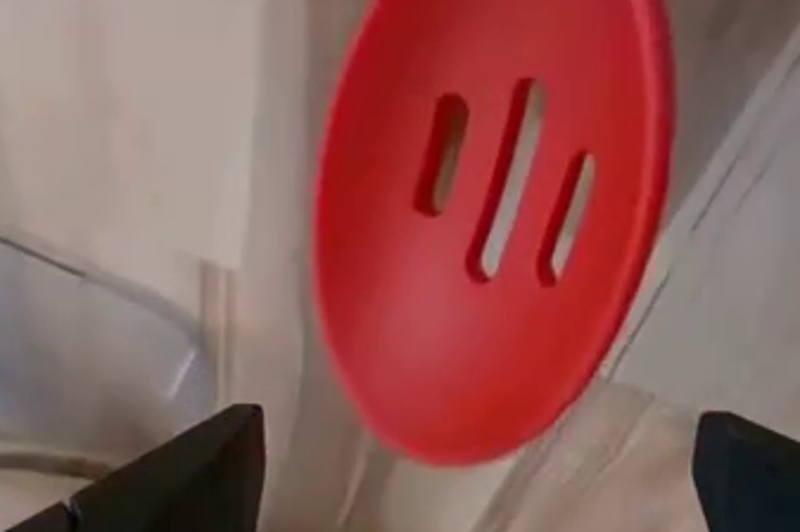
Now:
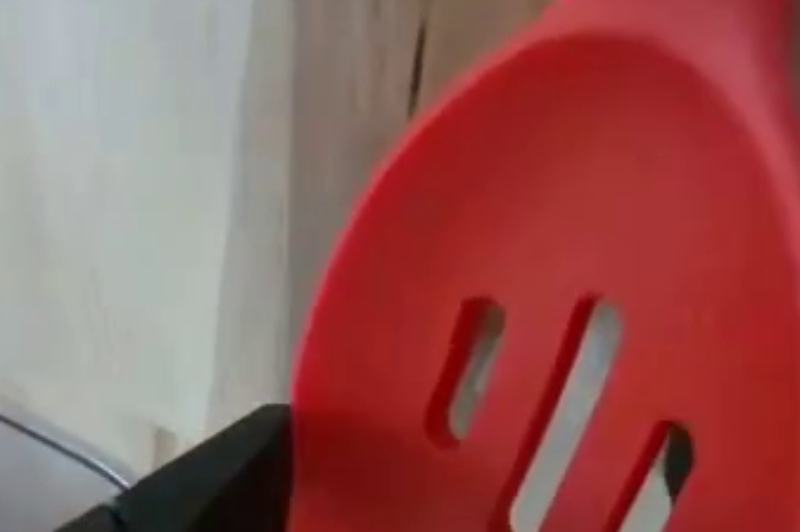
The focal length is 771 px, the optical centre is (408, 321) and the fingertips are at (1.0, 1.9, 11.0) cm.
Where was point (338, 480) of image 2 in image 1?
[354, 247]
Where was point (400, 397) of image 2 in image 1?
[396, 179]
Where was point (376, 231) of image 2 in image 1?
[376, 44]
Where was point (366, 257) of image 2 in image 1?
[371, 65]
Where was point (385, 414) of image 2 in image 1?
[386, 193]
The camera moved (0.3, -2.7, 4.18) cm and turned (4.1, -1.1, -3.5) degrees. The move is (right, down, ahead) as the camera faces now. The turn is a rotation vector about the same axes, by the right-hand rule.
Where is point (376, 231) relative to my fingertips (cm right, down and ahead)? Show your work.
Match in image 1: (376, 44)
Lens distortion: small
Without the rotation = (376, 44) rotated by (-4.1, 1.1, 3.5) degrees = (406, 104)
Shift in y = 104 − 231 = -127 px
Pixels from centre = 104 − 321 = -217 px
Depth = (focal length × move down − pixels from centre × move ahead) ÷ shift = (771 × (-2.7) − (-217) × 4.18) ÷ (-127) = (-2081.7 − (-907.06)) ÷ (-127) = -1174.64 ÷ (-127) = 9.2 cm
Right of the camera = (x − centre x) × depth ÷ focal length = (376 − 408) × 9.2 ÷ 771 = -0.4 cm
Down from the camera = (y − centre y) × depth ÷ focal length = (231 − 321) × 9.2 ÷ 771 = -1.1 cm
From the fingertips = (right, down, depth) − fingertips = (-0.4, -1.1, 9.2) − (1.0, 1.9, 11.0) = (-1.4, -3.0, -1.8) cm
Between the fingers? no
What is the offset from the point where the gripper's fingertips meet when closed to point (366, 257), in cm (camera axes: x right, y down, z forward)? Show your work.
Match in image 1: (371, 65)
Lens distortion: small
Without the rotation = (371, 65) rotated by (-4.1, 1.1, 3.5) degrees = (400, 124)
Shift in y = 124 − 257 = -133 px
Pixels from centre = 124 − 321 = -197 px
Depth = (focal length × move down − pixels from centre × move ahead) ÷ shift = (771 × (-2.7) − (-197) × 4.18) ÷ (-133) = (-2081.7 − (-823.46)) ÷ (-133) = -1258.24 ÷ (-133) = 9.5 cm
Right of the camera = (x − centre x) × depth ÷ focal length = (366 − 408) × 9.5 ÷ 771 = -0.5 cm
Down from the camera = (y − centre y) × depth ÷ focal length = (257 − 321) × 9.5 ÷ 771 = -0.8 cm
From the fingertips = (right, down, depth) − fingertips = (-0.5, -0.8, 9.5) − (1.0, 1.9, 11.0) = (-1.5, -2.7, -1.5) cm
Between the fingers? no
